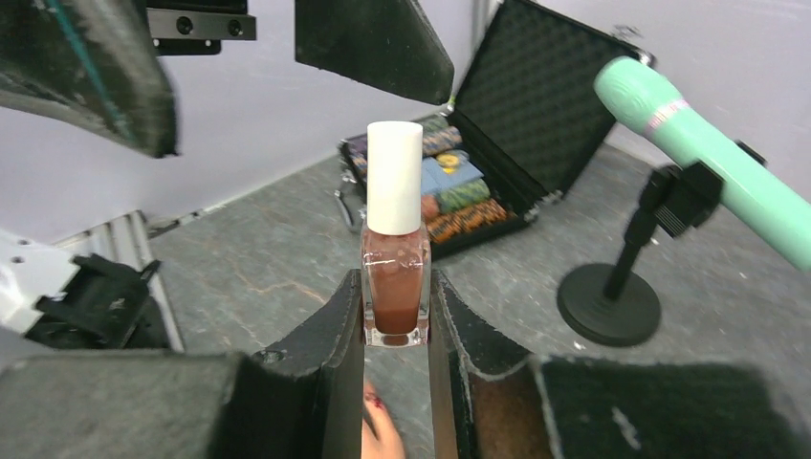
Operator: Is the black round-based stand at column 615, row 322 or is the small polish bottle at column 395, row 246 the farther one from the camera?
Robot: The black round-based stand is more distant.
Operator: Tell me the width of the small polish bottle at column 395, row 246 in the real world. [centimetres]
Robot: The small polish bottle at column 395, row 246: about 2 centimetres.
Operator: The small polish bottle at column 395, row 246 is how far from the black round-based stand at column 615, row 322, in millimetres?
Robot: 406 millimetres
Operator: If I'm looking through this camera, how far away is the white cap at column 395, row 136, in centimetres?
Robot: It's about 11 centimetres away.
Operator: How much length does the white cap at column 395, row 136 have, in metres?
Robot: 0.03 metres, roughly.
